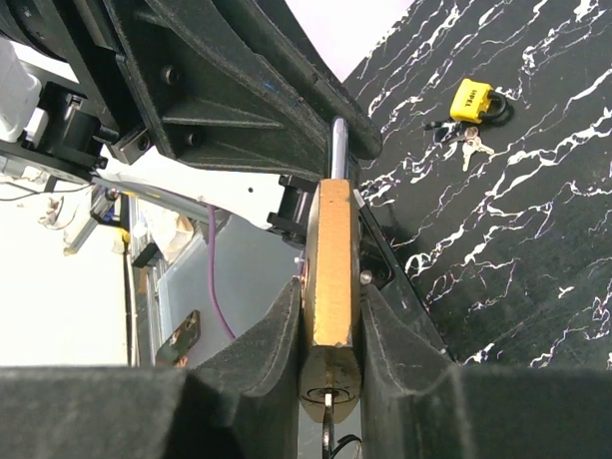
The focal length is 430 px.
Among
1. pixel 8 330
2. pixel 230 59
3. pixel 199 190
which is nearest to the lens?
pixel 230 59

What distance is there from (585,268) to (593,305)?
0.036 metres

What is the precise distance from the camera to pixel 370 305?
118 millimetres

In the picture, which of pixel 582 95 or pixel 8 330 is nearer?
pixel 582 95

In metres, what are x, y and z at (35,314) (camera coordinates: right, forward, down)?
(-1.402, 2.338, 0.446)

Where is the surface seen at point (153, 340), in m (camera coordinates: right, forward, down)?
(-0.325, 0.946, 0.239)

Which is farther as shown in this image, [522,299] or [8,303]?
[8,303]

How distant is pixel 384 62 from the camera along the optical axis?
2.246ft

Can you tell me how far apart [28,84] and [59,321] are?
7.836ft

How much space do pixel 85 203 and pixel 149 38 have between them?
1326 mm

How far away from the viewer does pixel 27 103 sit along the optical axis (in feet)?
1.263

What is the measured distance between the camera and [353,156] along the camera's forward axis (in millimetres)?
177

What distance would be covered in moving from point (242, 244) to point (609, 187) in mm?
592

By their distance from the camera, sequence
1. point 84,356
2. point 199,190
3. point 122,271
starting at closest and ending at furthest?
point 199,190 → point 84,356 → point 122,271

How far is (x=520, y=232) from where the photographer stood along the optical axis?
1.447ft

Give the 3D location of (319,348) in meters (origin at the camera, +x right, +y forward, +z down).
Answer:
(0.003, 0.095, 0.026)

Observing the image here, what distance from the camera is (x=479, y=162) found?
50.4cm

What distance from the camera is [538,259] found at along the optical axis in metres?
0.419

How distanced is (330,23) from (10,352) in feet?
7.292

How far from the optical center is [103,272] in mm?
2857

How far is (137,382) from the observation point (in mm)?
36

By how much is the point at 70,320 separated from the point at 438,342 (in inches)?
97.58

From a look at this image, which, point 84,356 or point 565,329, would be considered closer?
point 565,329
